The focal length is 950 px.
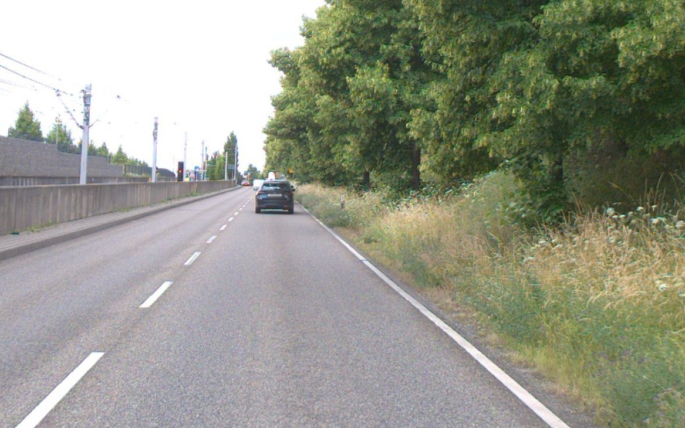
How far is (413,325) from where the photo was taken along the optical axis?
404 inches

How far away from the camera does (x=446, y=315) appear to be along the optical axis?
37.0ft

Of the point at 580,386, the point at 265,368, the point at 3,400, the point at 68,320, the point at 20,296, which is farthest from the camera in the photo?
the point at 20,296

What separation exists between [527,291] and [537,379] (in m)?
2.94

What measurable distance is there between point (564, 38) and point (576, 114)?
1.26 metres

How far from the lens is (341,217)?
1227 inches

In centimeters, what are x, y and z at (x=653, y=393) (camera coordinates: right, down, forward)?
(184, 102, 578)

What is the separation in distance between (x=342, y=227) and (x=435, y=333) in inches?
804

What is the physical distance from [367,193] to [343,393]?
30871 millimetres

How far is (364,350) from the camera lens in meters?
8.73

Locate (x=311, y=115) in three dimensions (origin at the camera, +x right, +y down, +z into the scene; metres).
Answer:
(-1.40, -4.28, 43.04)

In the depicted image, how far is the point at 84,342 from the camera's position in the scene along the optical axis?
8.79 meters

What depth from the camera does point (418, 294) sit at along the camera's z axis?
13130 millimetres

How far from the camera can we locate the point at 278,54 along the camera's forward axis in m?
57.1

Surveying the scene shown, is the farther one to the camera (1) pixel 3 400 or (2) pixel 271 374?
(2) pixel 271 374

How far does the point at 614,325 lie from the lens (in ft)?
23.0

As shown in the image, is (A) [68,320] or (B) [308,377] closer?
(B) [308,377]

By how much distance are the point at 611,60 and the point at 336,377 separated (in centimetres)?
678

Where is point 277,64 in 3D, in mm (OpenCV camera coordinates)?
(-3931, -8702, 57353)

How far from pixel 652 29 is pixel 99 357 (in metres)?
7.61

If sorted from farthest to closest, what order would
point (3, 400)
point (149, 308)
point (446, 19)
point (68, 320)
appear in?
point (446, 19), point (149, 308), point (68, 320), point (3, 400)

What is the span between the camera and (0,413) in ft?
20.1

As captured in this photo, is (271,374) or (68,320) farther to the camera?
(68,320)
